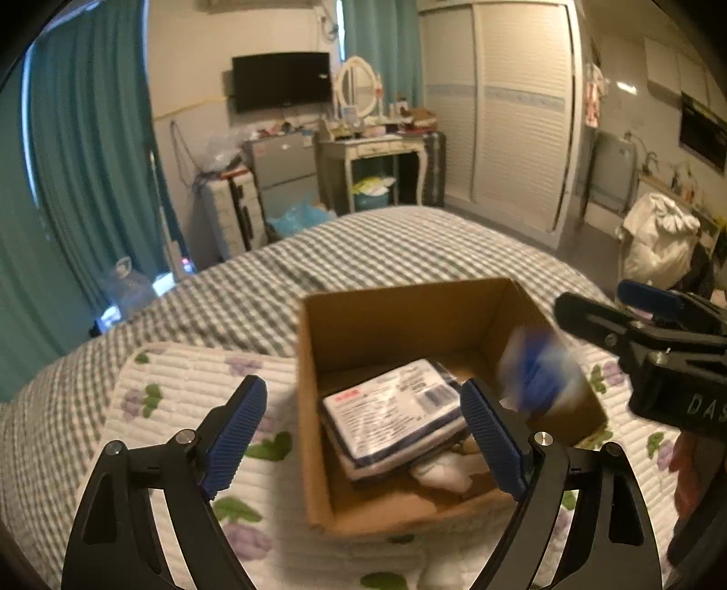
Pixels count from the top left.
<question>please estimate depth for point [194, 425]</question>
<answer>9.2 in</answer>
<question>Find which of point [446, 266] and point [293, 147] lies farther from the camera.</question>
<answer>point [293, 147]</answer>
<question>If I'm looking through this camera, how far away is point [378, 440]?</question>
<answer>7.5 in</answer>
